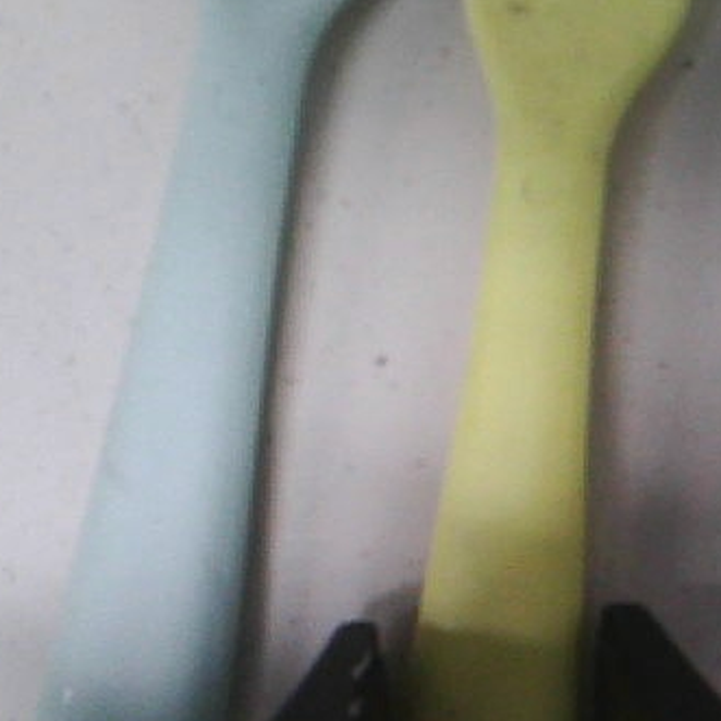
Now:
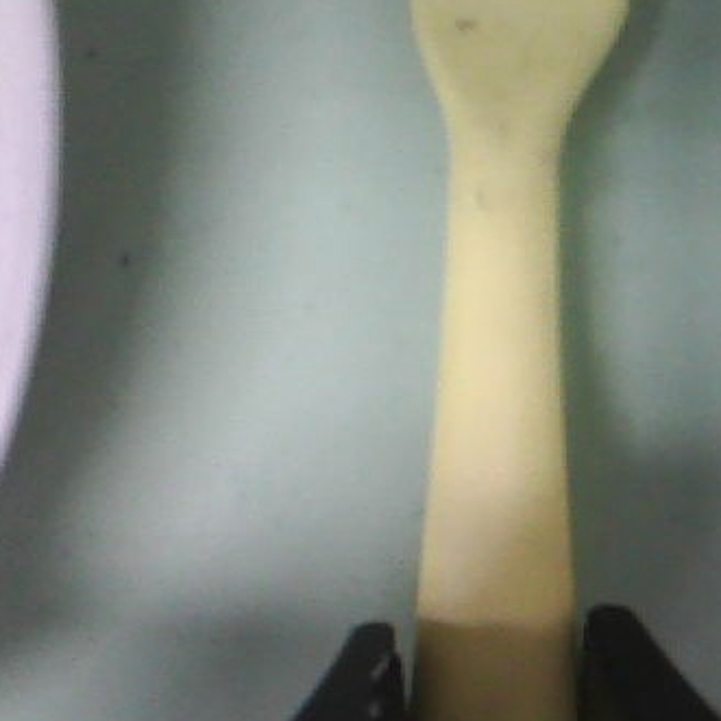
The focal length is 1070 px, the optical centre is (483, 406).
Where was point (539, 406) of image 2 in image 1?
moved
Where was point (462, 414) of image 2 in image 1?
moved
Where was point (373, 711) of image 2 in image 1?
on the gripper
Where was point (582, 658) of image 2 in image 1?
on the gripper
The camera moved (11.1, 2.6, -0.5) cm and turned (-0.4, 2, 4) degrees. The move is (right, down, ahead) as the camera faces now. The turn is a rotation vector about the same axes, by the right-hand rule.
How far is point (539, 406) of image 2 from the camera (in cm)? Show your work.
In image 1: it moved, so can't triangulate
Depth by eye ≈ 11.1 cm
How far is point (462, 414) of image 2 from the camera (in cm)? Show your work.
In image 1: it moved, so can't triangulate
Depth by eye ≈ 11.1 cm
